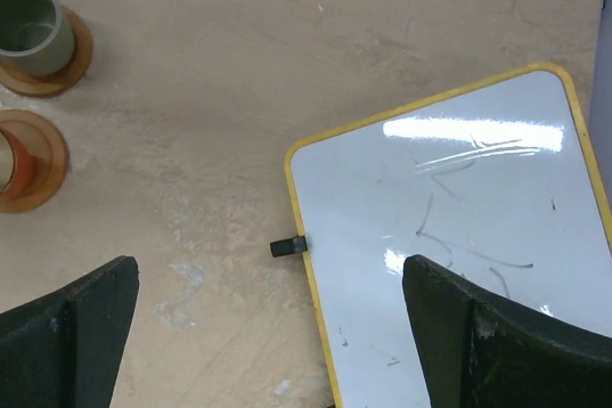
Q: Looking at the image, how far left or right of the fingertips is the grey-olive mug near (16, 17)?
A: Maybe 21.5 centimeters left.
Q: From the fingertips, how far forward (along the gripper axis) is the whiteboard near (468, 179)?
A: About 13.6 centimeters, forward only.
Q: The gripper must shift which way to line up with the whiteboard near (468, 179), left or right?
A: Right, as far as I can tell.
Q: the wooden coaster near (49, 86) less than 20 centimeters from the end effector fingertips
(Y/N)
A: N
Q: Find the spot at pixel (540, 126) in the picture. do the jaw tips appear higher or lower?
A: In the picture, the jaw tips appear lower than the spot at pixel (540, 126).
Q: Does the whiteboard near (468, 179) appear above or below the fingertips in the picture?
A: In the picture, the whiteboard near (468, 179) is above the fingertips.
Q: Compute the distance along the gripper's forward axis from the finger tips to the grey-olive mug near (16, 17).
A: Around 28.4 centimeters forward.
